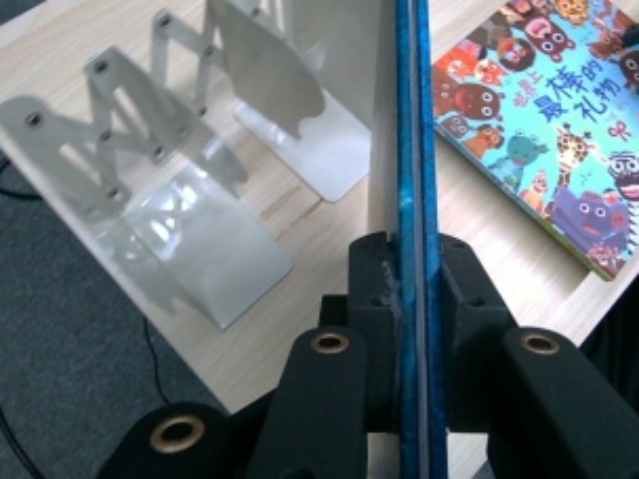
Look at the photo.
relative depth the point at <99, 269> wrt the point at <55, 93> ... 601 mm
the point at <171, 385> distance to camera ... 989 mm
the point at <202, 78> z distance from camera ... 381 mm
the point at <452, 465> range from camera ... 368 mm
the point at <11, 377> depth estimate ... 994 mm
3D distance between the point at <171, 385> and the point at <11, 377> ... 319 mm
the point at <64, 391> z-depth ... 985 mm
